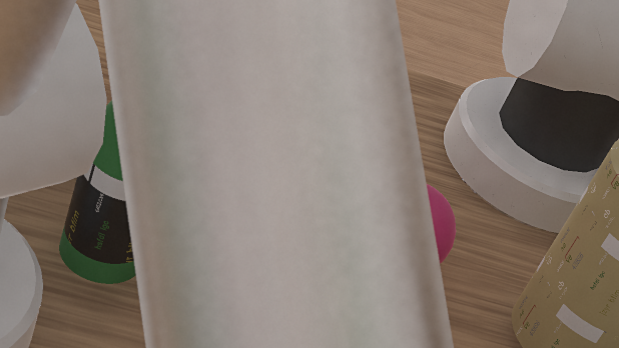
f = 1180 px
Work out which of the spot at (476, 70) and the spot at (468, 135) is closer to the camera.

The spot at (468, 135) sits closer.

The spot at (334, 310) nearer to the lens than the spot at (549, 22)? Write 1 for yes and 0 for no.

1

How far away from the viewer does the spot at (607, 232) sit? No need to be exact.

The depth is 61 centimeters.

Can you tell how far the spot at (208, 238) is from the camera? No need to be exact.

Its depth is about 25 centimeters.

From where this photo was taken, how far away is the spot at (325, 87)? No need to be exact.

That's 25 centimeters.

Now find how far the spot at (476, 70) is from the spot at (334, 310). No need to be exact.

The distance is about 215 centimeters.

